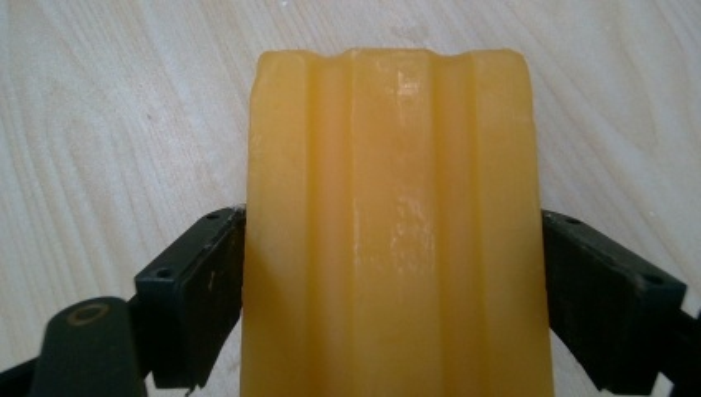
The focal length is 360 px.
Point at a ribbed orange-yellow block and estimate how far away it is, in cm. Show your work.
Location: (395, 310)
Opposite edges: (248, 223), (539, 223)
Size in the image = 539 - 248 = 291 px
Actual size ≈ 6.2 cm
Distance = focal length · actual size / size in the image = 360 · 6.2 / 291 = 7.7 cm
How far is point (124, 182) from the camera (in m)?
0.12
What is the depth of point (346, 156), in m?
0.08
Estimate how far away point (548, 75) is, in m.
0.12
